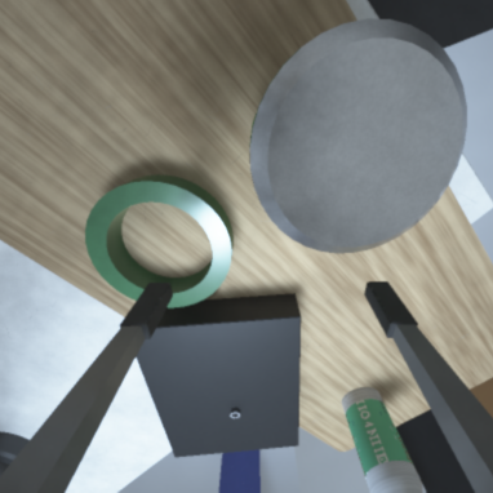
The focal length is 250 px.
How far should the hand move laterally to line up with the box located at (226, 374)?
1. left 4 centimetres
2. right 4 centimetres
1

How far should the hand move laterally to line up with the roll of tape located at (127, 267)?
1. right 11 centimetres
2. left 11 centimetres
2

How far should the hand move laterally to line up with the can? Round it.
right 2 centimetres

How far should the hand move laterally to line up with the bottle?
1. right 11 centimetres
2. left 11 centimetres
1

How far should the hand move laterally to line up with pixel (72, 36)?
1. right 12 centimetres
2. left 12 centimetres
2

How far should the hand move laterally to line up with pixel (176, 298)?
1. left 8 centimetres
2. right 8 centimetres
1

